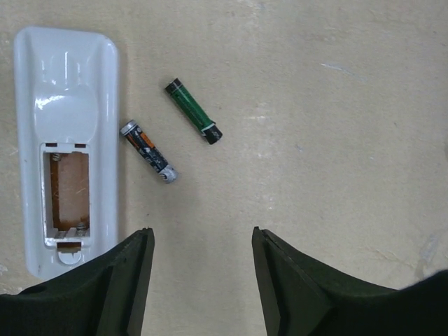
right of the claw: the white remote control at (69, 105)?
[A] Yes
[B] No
[B] No

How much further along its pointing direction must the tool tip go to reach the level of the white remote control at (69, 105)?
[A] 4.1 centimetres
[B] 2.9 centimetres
[A] 4.1 centimetres

